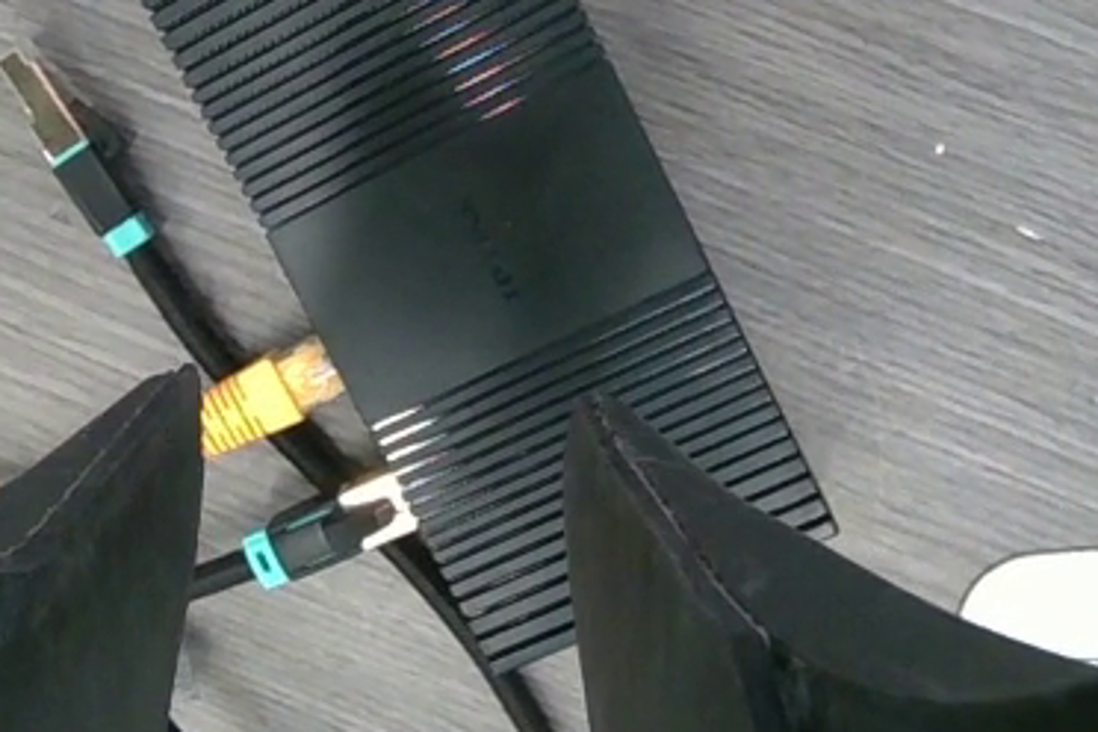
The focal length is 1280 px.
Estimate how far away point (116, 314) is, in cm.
25.5
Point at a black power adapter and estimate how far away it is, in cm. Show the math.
Location: (364, 10)
Edge pixels: (313, 322), (651, 153)
Size in pixels = sqrt((651 - 313)^2 + (322 - 153)^2) = 378 px
True size: about 6.4 cm
Distance = focal length * true size / size in pixels = 1280 * 6.4 / 378 = 21.7 cm
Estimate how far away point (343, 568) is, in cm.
25.7
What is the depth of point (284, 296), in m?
0.250
